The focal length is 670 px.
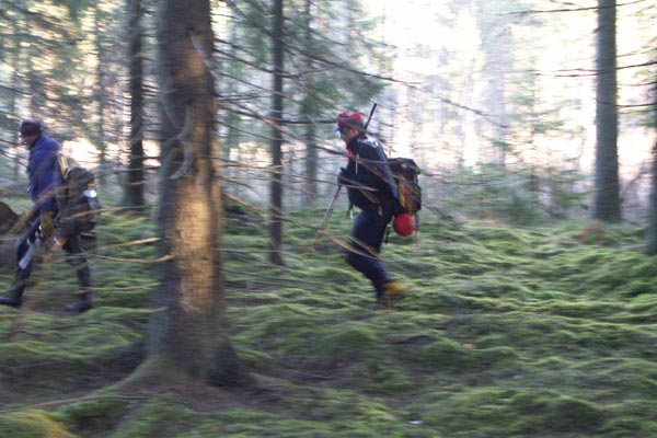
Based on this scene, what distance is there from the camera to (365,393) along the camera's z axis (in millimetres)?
5539

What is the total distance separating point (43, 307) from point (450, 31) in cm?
3525

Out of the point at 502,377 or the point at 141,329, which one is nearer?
the point at 502,377

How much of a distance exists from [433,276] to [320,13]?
641 centimetres

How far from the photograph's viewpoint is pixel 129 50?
25.4 ft

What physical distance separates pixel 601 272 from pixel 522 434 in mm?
5440

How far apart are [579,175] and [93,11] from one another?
10.8 m

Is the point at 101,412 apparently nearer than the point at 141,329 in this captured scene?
Yes

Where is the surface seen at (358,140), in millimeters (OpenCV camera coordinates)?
(343, -892, 7602)

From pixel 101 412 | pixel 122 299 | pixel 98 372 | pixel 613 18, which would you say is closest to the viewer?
pixel 101 412

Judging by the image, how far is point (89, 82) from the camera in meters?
16.6

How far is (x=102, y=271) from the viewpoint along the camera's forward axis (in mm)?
8672

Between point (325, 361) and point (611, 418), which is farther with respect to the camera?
point (325, 361)

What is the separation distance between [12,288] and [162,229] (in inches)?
87.2

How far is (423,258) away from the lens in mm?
10703

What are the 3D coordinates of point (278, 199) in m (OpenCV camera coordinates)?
(-0.76, -0.29, 10.14)

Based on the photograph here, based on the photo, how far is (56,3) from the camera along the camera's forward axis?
10.6 metres

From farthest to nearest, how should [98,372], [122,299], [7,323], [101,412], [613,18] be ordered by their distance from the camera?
1. [613,18]
2. [122,299]
3. [7,323]
4. [98,372]
5. [101,412]

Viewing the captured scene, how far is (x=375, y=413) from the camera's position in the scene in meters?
4.97

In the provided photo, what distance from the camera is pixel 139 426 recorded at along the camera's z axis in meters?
4.42

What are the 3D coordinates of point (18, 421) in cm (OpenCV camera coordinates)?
(-197, 128, 424)

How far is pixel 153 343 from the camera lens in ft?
17.3

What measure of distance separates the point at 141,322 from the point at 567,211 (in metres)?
11.3
